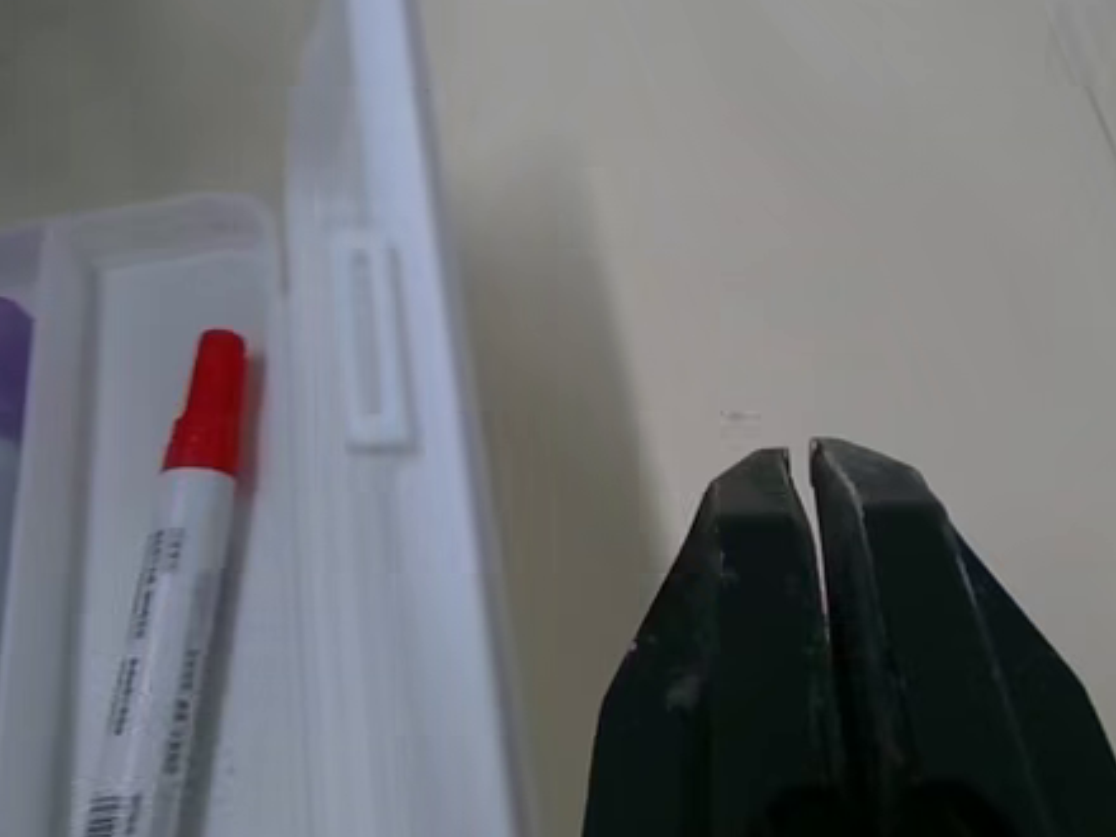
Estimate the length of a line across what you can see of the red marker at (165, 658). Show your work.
True span ≈ 1.3 cm
Endpoints: (126, 651), (203, 666)
Span in the image = √((203 - 126)² + (666 - 651)²) = 78 px
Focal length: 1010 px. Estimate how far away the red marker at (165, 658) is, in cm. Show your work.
Distance from the camera = focal length · true span / span in the image = 1010 · 1.3 / 78 = 16.8 cm
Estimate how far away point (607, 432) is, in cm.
21.2
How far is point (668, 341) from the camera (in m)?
0.225
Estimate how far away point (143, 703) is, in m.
0.168
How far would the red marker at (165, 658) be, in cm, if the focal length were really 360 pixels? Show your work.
Distance from the camera = focal length · true span / span in the image = 360 · 1.3 / 78 = 6.0 cm
